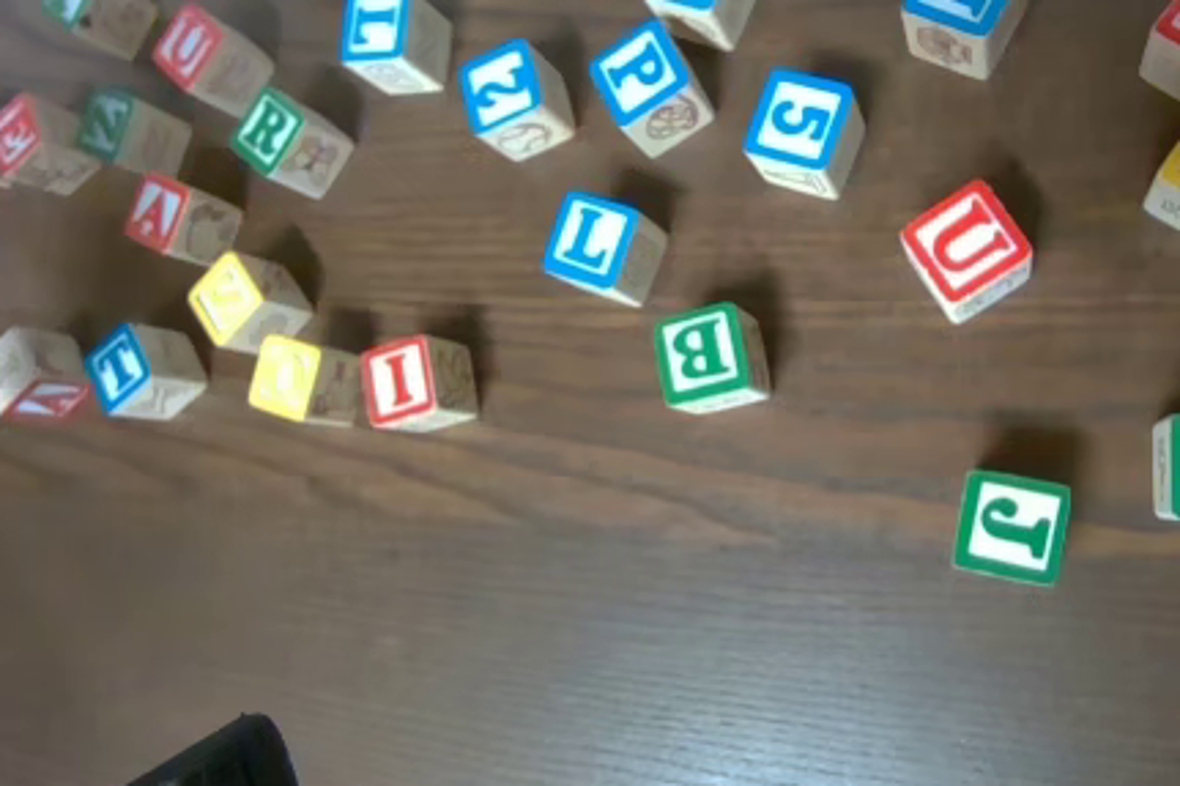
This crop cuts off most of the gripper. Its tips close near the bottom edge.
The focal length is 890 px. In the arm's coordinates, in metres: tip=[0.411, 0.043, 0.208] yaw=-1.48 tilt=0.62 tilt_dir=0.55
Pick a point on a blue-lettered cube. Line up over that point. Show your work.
Blue-lettered cube: at (967, 1)
Spot straight below the gripper: (905, 620)
Error right in the picture: about 0.027 m
Error up in the picture: about 0.194 m
Picture right, in the arm's axes = (cos(yaw), sin(yaw)) = (cos(-1.48), sin(-1.48)) = (0.091, -0.996)
Picture up, in the arm's axes = (-sin(yaw), cos(yaw)) = (0.996, 0.091)
Move = error right * picture right + error up * picture up = 0.027 * (0.091, -0.996) + 0.194 * (0.996, 0.091) = (0.196, -0.009) m
Goal = tip + move = (0.411, 0.043) + (0.196, -0.009) = (0.607, 0.034) m
Distance to move = sqrt(0.196^2 + (-0.009)^2) = 0.196 m
Lined up already (within 0.02 m)? 0.196 >= 0.02, so no
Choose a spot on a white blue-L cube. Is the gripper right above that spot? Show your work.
White blue-L cube: at (606, 242)
Spot straight below the gripper: (905, 620)
Error right in the picture: about -0.097 m
Error up in the picture: about 0.129 m
Picture right, in the arm's axes = (cos(yaw), sin(yaw)) = (cos(-1.48), sin(-1.48)) = (0.091, -0.996)
Picture up, in the arm's axes = (-sin(yaw), cos(yaw)) = (0.996, 0.091)
Move = error right * picture right + error up * picture up = -0.097 * (0.091, -0.996) + 0.129 * (0.996, 0.091) = (0.120, 0.108) m
Goal = tip + move = (0.411, 0.043) + (0.120, 0.108) = (0.531, 0.151) m
Distance to move = sqrt(0.120^2 + 0.108^2) = 0.161 m
Lined up (within 0.02 m)? 0.161 >= 0.02, so no
